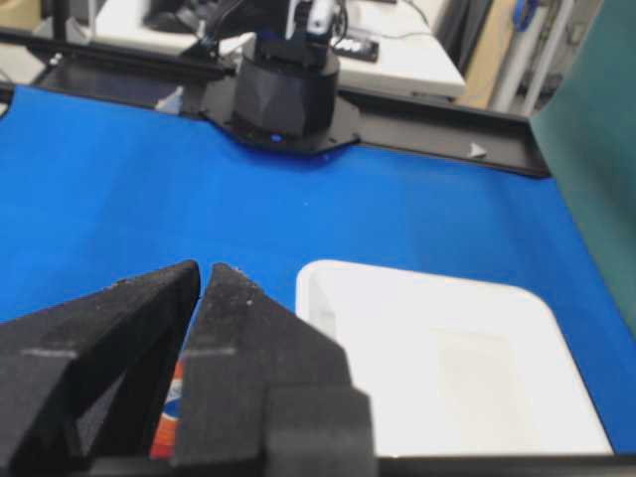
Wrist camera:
the point at (338,131) depth beyond the case @ (436,298) = 9.3 inches
depth reading for the point at (27,108) = 27.9 inches
the case @ (436,298) distance from the point at (430,430) = 4.7 inches
range to the point at (397,306) = 21.1 inches
the point at (487,301) depth from viewpoint = 21.2 inches
real distance the point at (487,301) to the point at (562,398) = 3.9 inches
the point at (338,131) → the point at (27,108) length = 13.8 inches
the point at (430,430) range from camera = 18.0 inches
